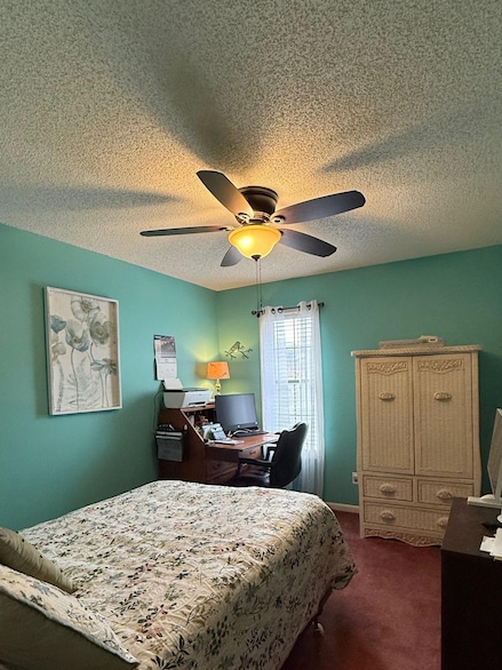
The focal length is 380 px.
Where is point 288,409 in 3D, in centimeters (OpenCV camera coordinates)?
(43, 88, 412)

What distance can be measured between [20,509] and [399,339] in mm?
3456

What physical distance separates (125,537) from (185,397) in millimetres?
2049

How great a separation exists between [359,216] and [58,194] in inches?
74.0

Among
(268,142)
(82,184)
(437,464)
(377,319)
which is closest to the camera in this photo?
(268,142)

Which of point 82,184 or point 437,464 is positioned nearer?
point 82,184

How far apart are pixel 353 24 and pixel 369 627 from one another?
262 cm

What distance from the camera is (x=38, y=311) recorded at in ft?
9.52

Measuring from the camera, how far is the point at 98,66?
1.49 metres

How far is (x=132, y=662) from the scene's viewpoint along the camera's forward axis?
2.75ft

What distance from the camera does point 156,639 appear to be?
94 cm

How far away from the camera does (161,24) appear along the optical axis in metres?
1.33

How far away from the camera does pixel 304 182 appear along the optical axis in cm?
227

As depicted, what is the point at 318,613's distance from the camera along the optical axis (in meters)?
1.81

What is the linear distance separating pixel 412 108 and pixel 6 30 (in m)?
1.45

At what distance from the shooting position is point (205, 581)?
4.00 feet

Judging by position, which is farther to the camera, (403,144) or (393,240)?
(393,240)

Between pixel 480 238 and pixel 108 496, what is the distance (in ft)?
12.4

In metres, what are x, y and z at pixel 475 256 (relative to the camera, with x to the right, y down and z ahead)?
(1.97, -0.64, 3.37)

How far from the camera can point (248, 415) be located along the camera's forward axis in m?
4.09

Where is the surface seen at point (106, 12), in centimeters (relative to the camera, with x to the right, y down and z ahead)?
(-42, -92, 130)

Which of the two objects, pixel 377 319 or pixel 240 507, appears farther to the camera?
pixel 377 319

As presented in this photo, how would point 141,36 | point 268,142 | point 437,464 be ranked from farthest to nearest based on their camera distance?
point 437,464 > point 268,142 > point 141,36
